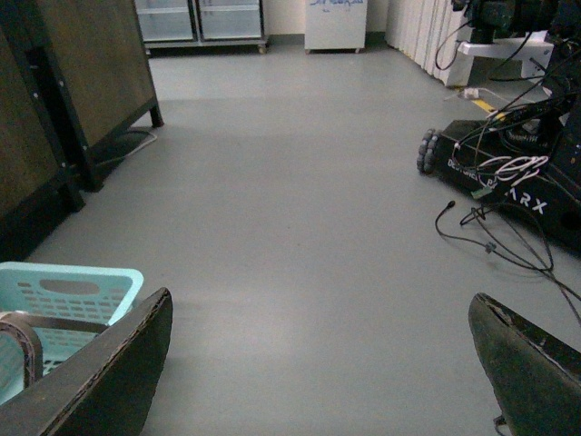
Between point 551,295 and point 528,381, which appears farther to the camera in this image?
point 551,295

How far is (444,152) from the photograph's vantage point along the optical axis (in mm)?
1106

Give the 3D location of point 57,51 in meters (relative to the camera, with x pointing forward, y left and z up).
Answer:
(1.028, 0.669, 0.492)

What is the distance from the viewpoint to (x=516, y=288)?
2.565ft

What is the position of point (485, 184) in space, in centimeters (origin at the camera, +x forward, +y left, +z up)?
(99.4, -53.8, 10.4)

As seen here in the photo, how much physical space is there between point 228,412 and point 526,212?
2.758ft

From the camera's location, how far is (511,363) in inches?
3.24

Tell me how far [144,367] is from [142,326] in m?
0.010

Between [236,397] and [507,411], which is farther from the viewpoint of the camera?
[236,397]

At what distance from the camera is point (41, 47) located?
958mm

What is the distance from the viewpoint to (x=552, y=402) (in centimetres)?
7.2

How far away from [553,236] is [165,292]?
1027mm

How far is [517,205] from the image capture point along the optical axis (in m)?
0.926

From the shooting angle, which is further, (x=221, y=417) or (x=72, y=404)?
(x=221, y=417)

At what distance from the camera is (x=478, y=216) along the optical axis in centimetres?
101.9

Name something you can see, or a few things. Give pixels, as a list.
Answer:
- basket [77, 291]

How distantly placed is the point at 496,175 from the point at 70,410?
1.085m

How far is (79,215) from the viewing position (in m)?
1.088
